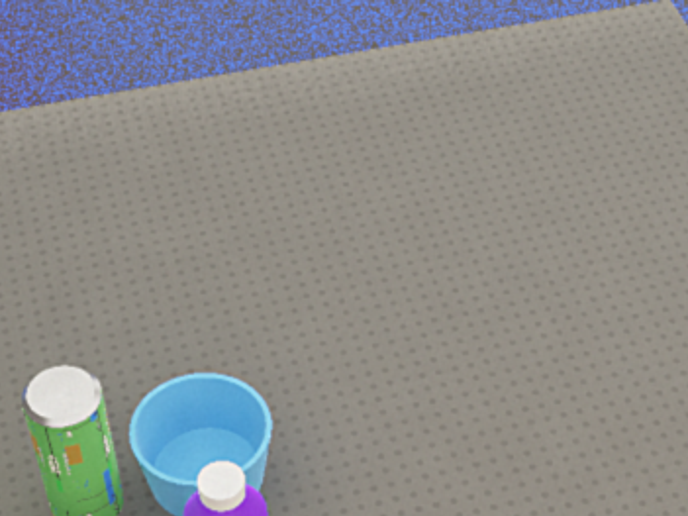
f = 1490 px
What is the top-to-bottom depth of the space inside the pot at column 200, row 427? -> 52mm.
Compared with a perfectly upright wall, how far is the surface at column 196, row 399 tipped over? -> 8°.
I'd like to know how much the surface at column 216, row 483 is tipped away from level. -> 0°.
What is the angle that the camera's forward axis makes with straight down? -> 44°.
